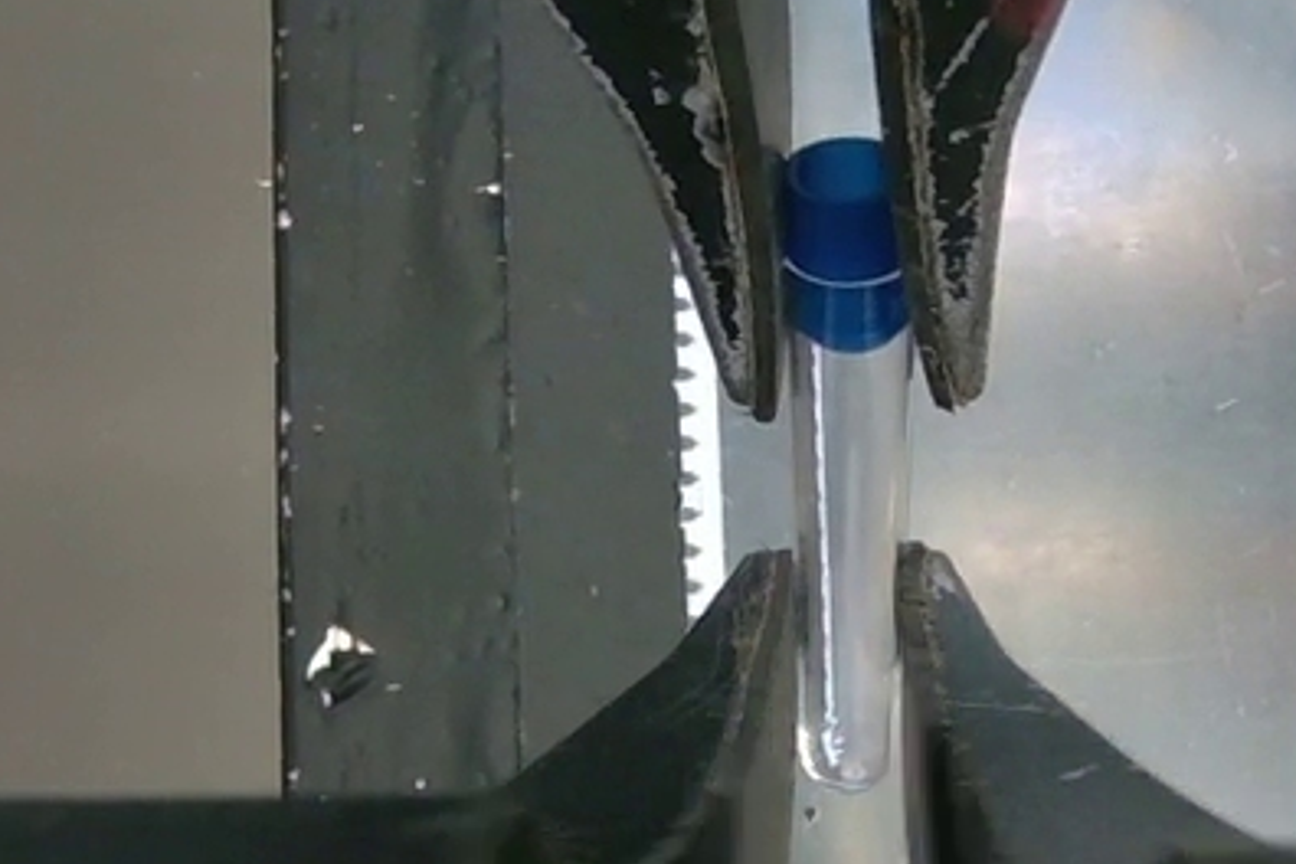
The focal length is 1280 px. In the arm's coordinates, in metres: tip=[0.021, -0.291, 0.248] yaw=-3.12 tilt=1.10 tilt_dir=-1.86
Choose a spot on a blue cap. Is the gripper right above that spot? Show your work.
Blue cap: at (839, 260)
Spot straight below the gripper: (416, 597)
Gap right in the image: about -0.023 m (measured in the arm's xy plane; from this camera angle, the point appears right of the landing spot)
Gap up in the image: about 0.027 m
Image right, in the arm's axes = (cos(yaw), sin(yaw)) = (cos(-3.12), sin(-3.12)) = (-1.000, -0.022)
Image up, in the arm's axes = (-sin(yaw), cos(yaw)) = (0.022, -1.000)
Move = gap right * image right + gap up * image up = -0.023 * (-1.000, -0.022) + 0.027 * (0.022, -1.000) = (0.024, -0.026) m
New position = tip + move = (0.021, -0.291) + (0.024, -0.026) = (0.045, -0.317) m
Length of the move = sqrt(0.024^2 + (-0.026)^2) = 0.035 m
Lined up (within 0.02 m)? 0.035 >= 0.02, so no
